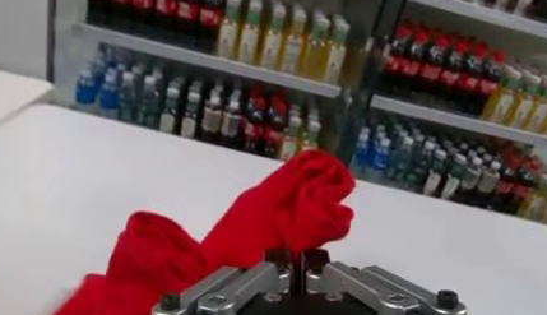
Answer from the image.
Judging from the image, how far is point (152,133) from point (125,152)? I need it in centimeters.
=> 7 centimeters.
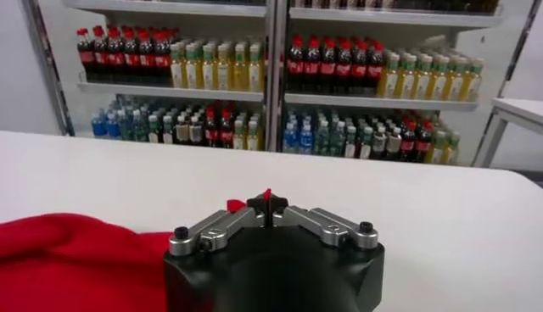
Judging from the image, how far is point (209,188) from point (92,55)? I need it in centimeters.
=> 124 centimeters.
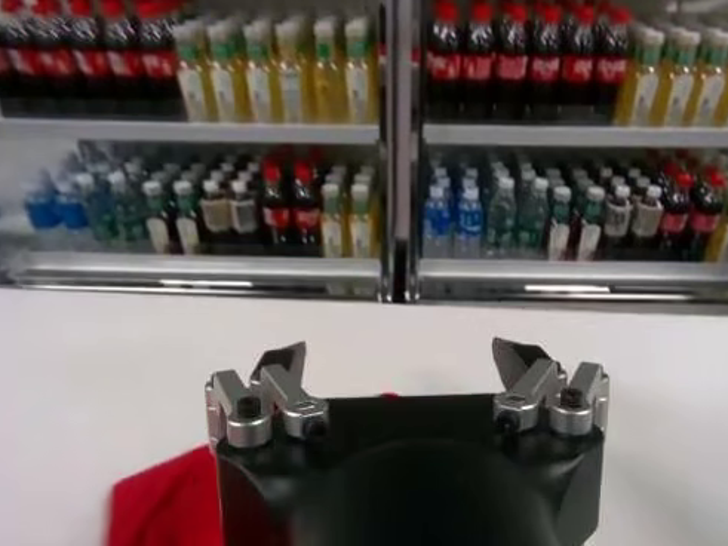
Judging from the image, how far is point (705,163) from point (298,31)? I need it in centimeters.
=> 103 centimeters.
